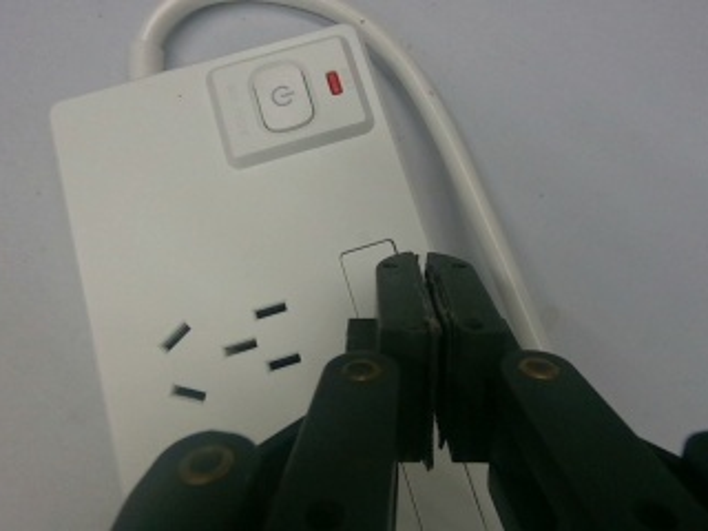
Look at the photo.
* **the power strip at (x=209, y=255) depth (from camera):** 5 inches
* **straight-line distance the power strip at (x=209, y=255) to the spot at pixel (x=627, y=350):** 5 inches
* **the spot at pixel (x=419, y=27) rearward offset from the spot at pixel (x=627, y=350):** 1 inch
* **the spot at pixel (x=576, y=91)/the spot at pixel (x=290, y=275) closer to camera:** the spot at pixel (x=290, y=275)
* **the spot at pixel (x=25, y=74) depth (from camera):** 6 inches
